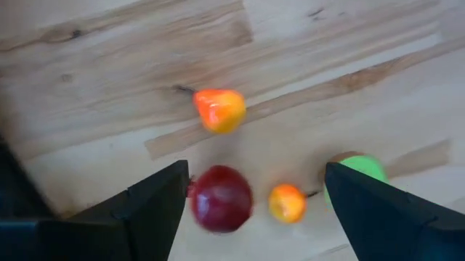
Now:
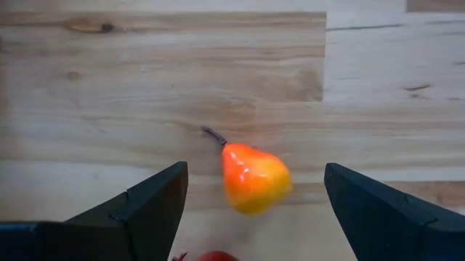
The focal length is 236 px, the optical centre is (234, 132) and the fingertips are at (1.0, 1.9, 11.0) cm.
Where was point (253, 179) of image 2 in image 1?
[220, 110]
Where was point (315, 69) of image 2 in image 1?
[241, 19]
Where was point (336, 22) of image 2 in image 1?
out of view
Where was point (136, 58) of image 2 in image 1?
[108, 50]
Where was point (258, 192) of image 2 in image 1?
[226, 116]
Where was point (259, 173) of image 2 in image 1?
[223, 103]
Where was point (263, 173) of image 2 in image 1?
[226, 103]
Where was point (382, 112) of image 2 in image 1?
[297, 37]
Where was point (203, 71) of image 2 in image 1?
[161, 45]
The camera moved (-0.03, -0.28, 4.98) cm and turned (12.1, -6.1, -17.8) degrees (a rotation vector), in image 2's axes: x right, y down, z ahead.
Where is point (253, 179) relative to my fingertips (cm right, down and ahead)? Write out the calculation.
In image 1: (220, 110)
Lens distortion: small
Corrected for the turn = (220, 110) rotated by (-12.1, 6.1, 17.8) degrees = (245, 160)
Parallax in y = 160 − 179 = -19 px
Pixels from centre = 160 − 132 = 28 px
Depth = (focal length × move down − pixels from centre × move ahead) / parallax = (236 × (-0.28) − 28 × 4.98) / (-19) = (-66.08 − 139.44) / (-19) = -205.52 / (-19) = 10.8 cm
Right of the camera = (x − centre x) × depth / focal length = (253 − 234) × 10.8 / 236 = 0.9 cm
Down from the camera = (y − centre y) × depth / focal length = (179 − 132) × 10.8 / 236 = 2.2 cm
From the fingertips = (right, down, depth) − fingertips = (0.9, 2.2, 10.8) − (1.0, 1.9, 11.0) = (-0.1, 0.3, -0.2) cm
Between the fingers? yes
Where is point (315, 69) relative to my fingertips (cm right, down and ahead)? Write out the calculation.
In image 1: (241, 19)
Lens distortion: small
Corrected for the turn = (241, 19) rotated by (-12.1, 6.1, 17.8) degrees = (290, 84)
Parallax in x = 290 − 315 = -25 px
Pixels from centre = 290 − 234 = 56 px
Depth = (focal length × move right − pixels from centre × move ahead) / parallax = (236 × (-0.03) − 56 × 4.98) / (-25) = (-7.08 − 278.88) / (-25) = -285.96 / (-25) = 11.4 cm
Right of the camera = (x − centre x) × depth / focal length = (315 − 234) × 11.4 / 236 = 3.9 cm
Down from the camera = (y − centre y) × depth / focal length = (69 − 132) × 11.4 / 236 = -3.0 cm
From the fingertips = (right, down, depth) − fingertips = (3.9, -3.0, 11.4) − (1.0, 1.9, 11.0) = (2.9, -4.9, 0.4) cm
Between the fingers? no
